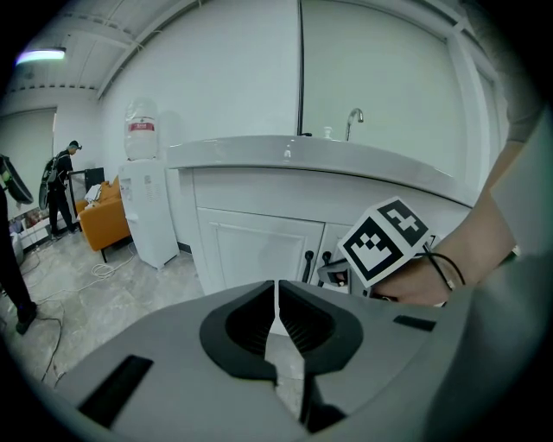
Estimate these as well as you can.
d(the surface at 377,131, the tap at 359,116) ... 45.0 centimeters
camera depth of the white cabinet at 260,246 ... 28.8 centimeters
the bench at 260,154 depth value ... 18.9 centimeters
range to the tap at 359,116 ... 36.3 centimeters
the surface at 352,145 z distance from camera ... 16.1 centimeters
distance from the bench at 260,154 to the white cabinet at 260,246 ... 18.8 centimeters
